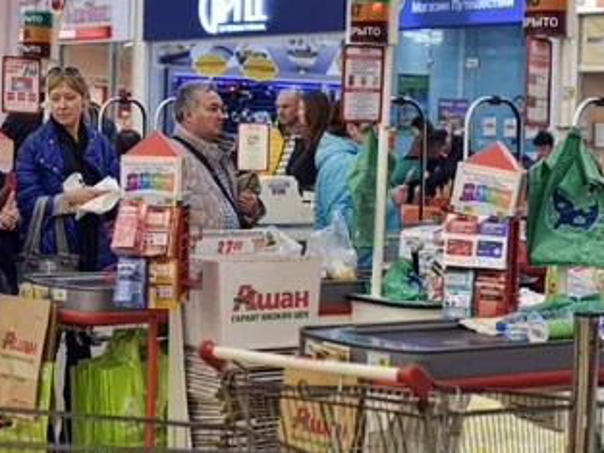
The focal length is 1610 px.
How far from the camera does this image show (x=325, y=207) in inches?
304

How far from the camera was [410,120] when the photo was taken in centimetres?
1605

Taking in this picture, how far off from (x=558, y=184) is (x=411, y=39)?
434 inches

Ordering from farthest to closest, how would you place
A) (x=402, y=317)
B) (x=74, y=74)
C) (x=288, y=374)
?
(x=74, y=74)
(x=402, y=317)
(x=288, y=374)

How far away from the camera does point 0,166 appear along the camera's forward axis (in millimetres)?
8884

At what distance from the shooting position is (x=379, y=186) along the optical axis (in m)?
6.44

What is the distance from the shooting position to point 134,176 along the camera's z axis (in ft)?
18.7

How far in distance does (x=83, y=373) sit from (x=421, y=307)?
1.40 m

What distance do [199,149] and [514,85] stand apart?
907 centimetres

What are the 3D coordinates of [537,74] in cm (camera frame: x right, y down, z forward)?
(86, -56, 600)

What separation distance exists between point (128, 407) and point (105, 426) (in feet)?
0.90

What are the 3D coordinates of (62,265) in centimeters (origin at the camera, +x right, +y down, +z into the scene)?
(-104, 17, 695)

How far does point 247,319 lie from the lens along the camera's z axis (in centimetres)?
589

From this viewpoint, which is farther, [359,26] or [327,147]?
[327,147]

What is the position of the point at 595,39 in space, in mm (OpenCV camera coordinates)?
(2523, -1611, 14096)

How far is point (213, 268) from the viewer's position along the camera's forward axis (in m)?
5.82

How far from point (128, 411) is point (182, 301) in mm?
675

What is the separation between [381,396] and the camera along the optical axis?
12.3ft

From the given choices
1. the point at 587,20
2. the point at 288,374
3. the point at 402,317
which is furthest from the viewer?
the point at 587,20

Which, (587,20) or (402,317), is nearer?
(402,317)

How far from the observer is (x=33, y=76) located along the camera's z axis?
9.69 m

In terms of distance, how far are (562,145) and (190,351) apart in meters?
1.53

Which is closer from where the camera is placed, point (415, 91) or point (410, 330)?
point (410, 330)
